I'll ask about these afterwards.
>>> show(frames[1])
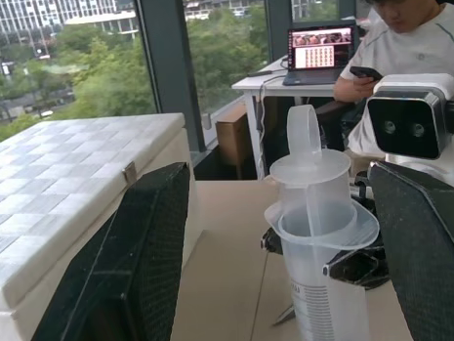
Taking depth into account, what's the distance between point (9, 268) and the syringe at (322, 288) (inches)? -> 7.8
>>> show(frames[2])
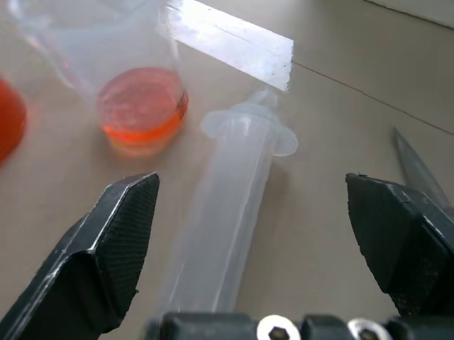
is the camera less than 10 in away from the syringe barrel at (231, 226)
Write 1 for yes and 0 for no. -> 1
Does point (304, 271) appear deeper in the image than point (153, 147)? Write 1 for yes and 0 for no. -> 0
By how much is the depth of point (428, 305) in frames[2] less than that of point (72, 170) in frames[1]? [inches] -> 13.1
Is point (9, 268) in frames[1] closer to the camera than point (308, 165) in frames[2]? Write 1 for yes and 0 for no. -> 0
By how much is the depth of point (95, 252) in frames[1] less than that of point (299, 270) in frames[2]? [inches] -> 2.8
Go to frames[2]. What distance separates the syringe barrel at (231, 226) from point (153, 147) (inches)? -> 3.0
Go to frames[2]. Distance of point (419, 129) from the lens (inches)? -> 7.2
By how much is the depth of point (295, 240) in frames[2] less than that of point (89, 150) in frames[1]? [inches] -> 11.4
